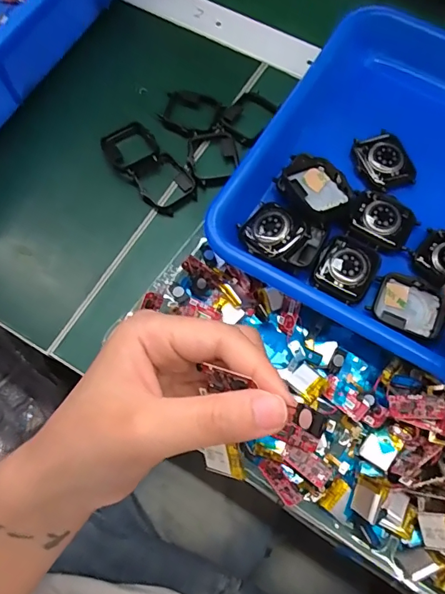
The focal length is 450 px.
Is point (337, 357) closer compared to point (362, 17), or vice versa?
point (337, 357)

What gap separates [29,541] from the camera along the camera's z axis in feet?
0.724

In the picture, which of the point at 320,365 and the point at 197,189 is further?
the point at 197,189

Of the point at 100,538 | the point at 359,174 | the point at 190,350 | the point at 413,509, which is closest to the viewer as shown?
the point at 190,350

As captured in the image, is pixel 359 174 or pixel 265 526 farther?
pixel 265 526

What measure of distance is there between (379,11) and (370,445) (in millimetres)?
311

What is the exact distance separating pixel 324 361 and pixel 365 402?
0.034 metres

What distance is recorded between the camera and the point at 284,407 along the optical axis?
0.164m

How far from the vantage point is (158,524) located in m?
0.375

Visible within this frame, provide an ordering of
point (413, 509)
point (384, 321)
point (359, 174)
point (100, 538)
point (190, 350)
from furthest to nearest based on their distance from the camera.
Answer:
point (100, 538) → point (359, 174) → point (384, 321) → point (413, 509) → point (190, 350)

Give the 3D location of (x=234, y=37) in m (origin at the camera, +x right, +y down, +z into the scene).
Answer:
(0.011, -0.226, 0.389)

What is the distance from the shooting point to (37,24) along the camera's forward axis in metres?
0.330

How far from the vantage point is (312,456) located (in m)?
0.264

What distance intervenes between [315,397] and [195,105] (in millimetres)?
240

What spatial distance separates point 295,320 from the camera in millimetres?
287

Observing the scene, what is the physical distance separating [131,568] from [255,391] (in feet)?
0.935

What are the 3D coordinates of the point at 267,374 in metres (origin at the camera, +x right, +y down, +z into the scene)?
(0.017, 0.030, 0.171)

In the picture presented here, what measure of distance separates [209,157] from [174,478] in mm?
271

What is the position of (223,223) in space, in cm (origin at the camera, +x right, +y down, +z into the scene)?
(0.1, -4.8, 29.2)

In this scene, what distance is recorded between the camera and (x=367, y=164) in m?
0.315

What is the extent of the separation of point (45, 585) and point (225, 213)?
0.318 metres

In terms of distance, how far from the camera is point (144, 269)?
32.7 centimetres

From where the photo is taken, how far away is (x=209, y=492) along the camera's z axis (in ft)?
1.280
